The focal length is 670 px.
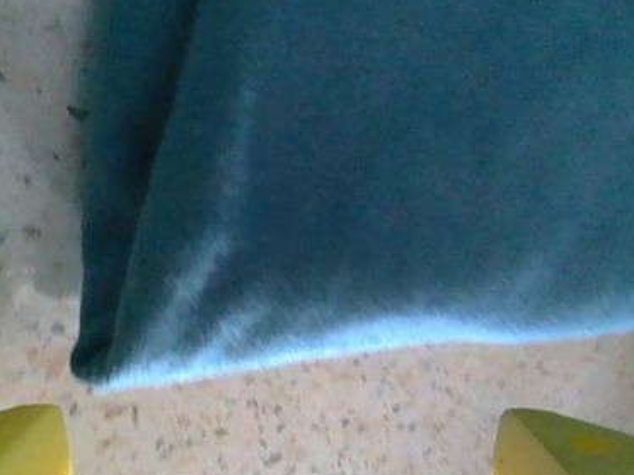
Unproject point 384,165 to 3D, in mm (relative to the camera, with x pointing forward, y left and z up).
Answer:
(123, -12, 13)

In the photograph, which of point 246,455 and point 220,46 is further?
point 246,455

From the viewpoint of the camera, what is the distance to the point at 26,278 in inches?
3.97

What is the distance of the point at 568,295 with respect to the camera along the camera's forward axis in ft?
0.541

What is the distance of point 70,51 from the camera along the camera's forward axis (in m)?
0.088

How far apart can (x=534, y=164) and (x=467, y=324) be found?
0.123 ft

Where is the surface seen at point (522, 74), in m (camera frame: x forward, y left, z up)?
(0.134, -0.041, 0.033)

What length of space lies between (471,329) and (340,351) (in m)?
0.035

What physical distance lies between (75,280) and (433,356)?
0.328 ft

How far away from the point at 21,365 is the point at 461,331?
0.298ft

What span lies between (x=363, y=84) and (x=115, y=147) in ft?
0.143

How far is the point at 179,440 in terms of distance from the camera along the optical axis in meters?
0.137

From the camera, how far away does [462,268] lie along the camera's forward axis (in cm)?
14.1

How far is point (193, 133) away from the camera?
0.322ft

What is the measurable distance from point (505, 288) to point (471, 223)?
21mm

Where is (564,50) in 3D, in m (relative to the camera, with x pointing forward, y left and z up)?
(0.138, -0.051, 0.039)

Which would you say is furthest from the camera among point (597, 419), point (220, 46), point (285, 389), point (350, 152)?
point (597, 419)

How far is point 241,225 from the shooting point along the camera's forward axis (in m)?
0.108

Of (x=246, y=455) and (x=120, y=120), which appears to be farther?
(x=246, y=455)

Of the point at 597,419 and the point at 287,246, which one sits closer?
the point at 287,246

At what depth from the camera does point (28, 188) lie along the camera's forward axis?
0.309ft

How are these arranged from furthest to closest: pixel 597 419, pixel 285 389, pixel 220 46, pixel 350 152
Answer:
pixel 597 419 → pixel 285 389 → pixel 350 152 → pixel 220 46

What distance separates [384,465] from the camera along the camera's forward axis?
0.613ft
